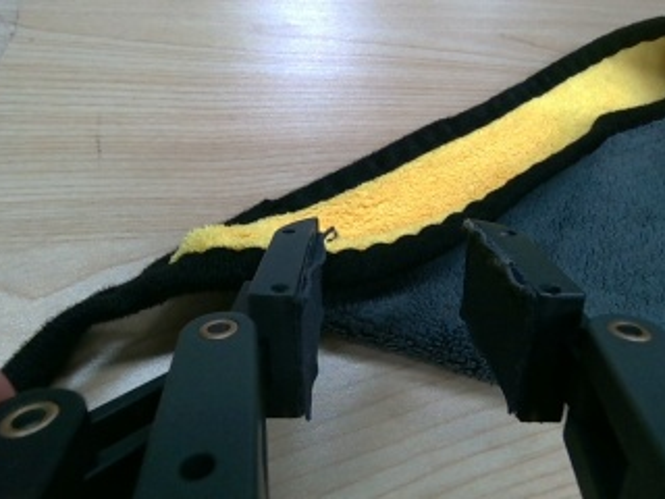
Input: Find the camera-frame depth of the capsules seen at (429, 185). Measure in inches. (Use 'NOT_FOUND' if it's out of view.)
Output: NOT_FOUND
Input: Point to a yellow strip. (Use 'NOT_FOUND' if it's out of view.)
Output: (491, 169)
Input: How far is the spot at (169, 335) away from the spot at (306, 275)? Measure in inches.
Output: 1.9
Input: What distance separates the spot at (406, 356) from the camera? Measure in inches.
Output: 4.9
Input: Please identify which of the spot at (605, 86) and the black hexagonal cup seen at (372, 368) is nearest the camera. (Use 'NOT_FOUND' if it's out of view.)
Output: NOT_FOUND
